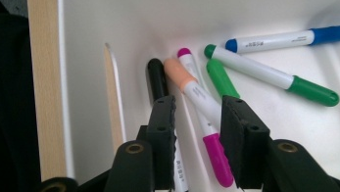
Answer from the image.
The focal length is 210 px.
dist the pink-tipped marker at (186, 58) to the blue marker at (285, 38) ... 4 inches
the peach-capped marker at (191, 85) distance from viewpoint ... 8 inches
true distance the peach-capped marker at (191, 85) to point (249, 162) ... 5 inches
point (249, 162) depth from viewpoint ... 3 inches
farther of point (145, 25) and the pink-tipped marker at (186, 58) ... the pink-tipped marker at (186, 58)
